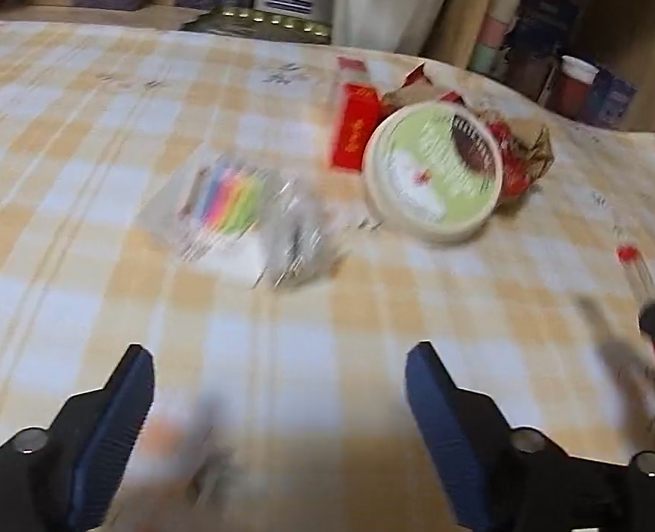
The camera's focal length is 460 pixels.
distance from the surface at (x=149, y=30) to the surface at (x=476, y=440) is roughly 21.0in
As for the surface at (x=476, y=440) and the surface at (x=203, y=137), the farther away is the surface at (x=203, y=137).
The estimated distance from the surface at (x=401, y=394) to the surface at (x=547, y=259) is 7.0in.
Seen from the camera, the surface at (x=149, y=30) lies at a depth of 17.8in.
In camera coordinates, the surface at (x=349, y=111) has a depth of 11.5in.
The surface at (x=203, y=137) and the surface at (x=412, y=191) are 5.9in apart.
